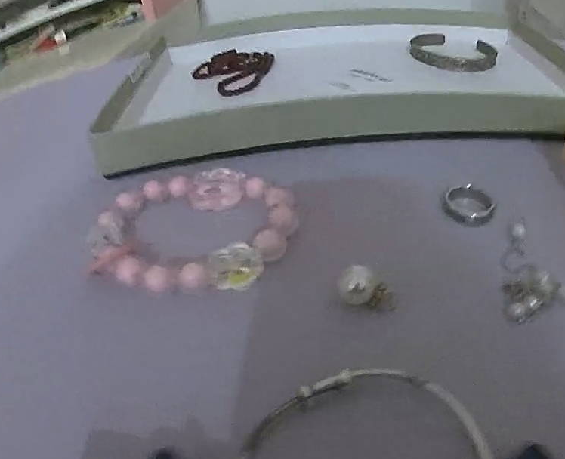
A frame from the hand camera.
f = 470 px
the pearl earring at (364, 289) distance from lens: 5.8 inches.
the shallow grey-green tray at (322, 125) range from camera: 8.8 inches.
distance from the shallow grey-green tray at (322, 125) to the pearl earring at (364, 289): 4.0 inches.
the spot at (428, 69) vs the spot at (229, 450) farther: The spot at (428, 69).
